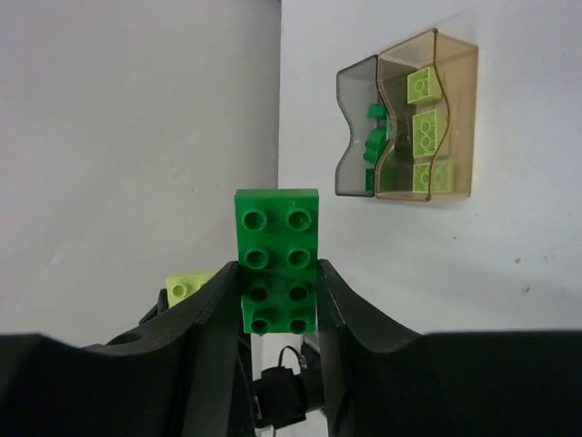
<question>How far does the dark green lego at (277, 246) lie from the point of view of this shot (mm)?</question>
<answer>It's roughly 138 millimeters from the lens.</answer>
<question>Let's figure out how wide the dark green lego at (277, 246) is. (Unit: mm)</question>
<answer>About 31 millimeters across.</answer>
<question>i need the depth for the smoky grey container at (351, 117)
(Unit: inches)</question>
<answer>Around 18.7 inches.</answer>
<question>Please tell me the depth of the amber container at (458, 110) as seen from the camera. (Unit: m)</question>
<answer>Estimated at 0.376 meters.</answer>
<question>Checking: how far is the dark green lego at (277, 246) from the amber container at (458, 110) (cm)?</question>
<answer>Somewhere around 32.4 centimeters.</answer>
